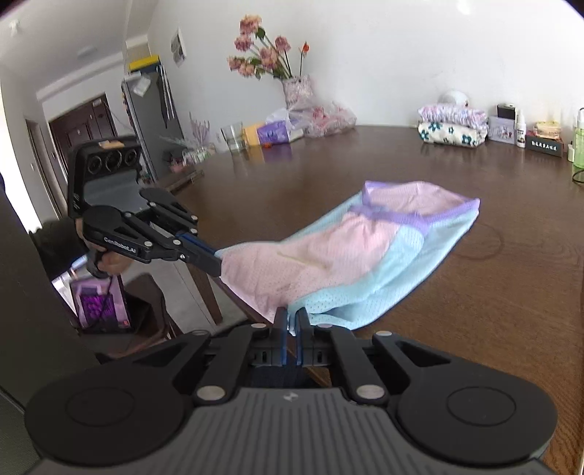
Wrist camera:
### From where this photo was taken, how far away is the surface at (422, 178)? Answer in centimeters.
Close to 40.4 cm.

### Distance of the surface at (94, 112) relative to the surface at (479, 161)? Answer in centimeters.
They're about 533.6 cm apart.

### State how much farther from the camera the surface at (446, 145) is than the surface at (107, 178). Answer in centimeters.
Around 30.9 cm, I think.

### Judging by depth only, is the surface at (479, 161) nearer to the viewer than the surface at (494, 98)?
yes

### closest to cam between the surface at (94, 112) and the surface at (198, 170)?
the surface at (198, 170)

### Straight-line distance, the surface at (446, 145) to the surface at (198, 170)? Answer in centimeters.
The distance is about 73.1 cm.

